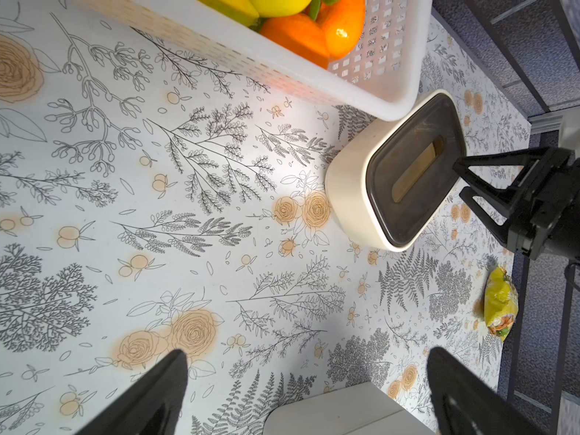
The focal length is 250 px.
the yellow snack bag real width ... 7.3 cm
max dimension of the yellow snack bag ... 14.3 cm
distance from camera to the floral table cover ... 20.2 cm
